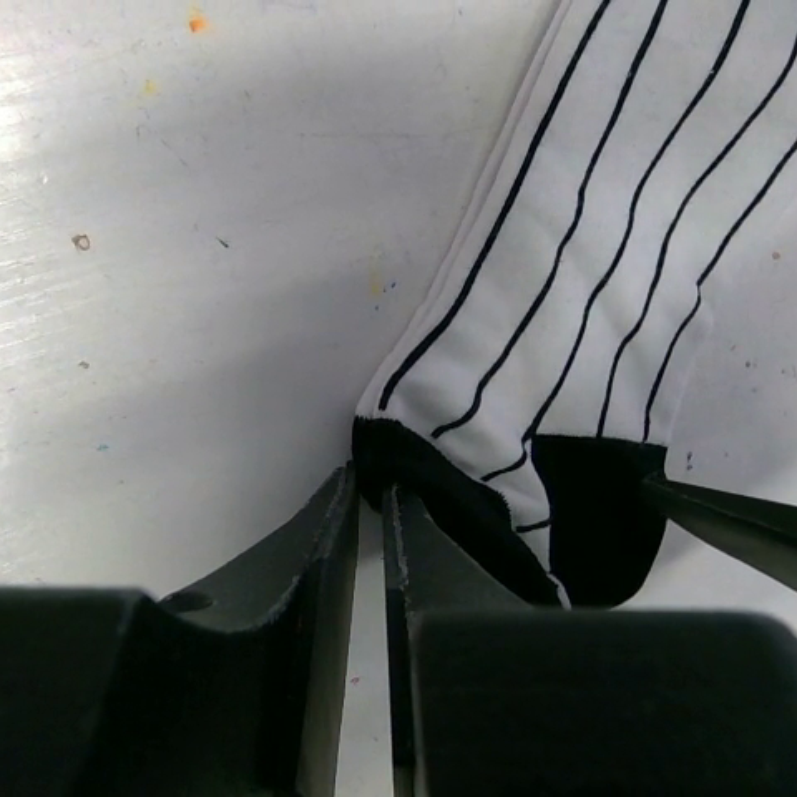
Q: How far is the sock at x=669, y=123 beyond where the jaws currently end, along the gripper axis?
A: 6.9 centimeters.
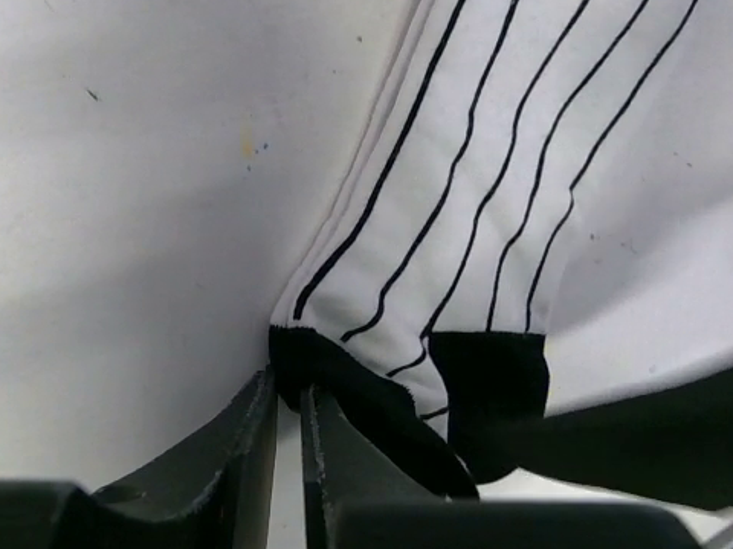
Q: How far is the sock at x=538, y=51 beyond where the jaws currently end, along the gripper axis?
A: 6.8 centimeters.
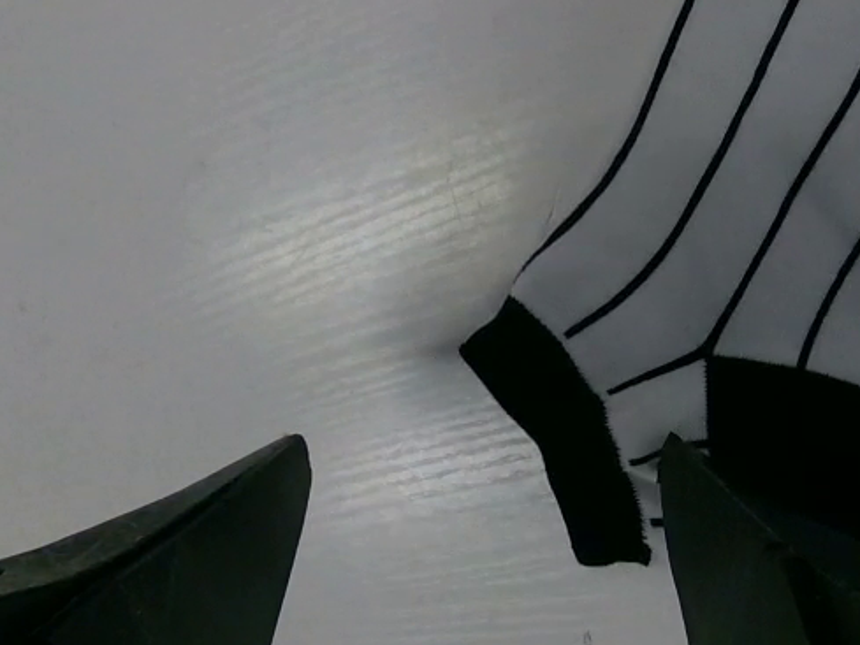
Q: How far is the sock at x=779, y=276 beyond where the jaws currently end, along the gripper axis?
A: 2.2 centimeters.
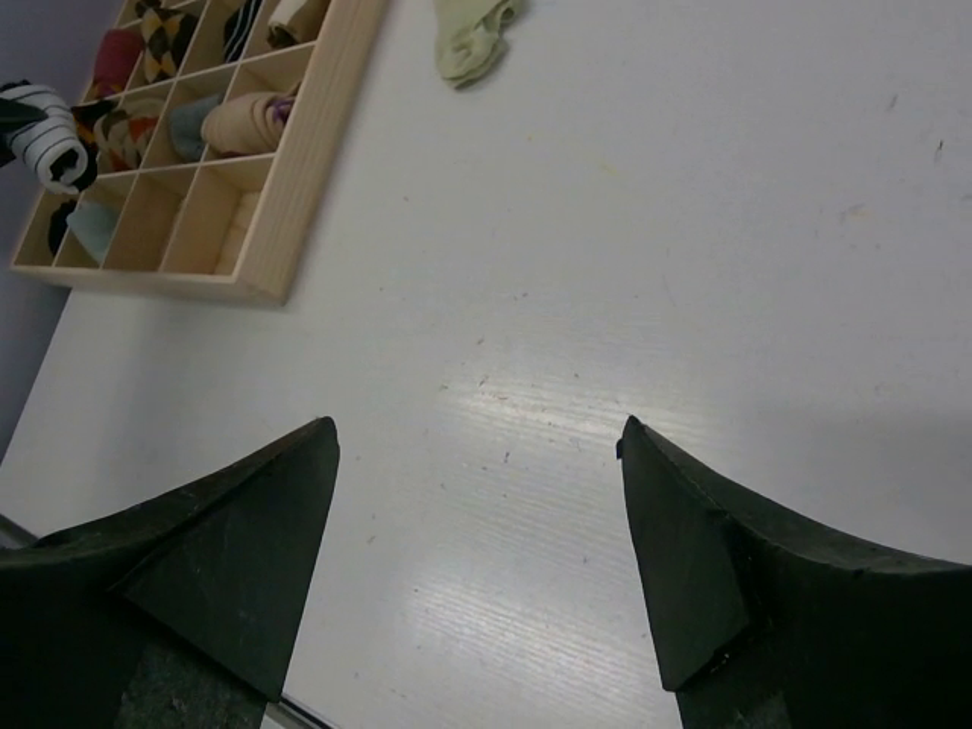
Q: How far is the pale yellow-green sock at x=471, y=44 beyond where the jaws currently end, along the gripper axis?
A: 39.2 centimeters.
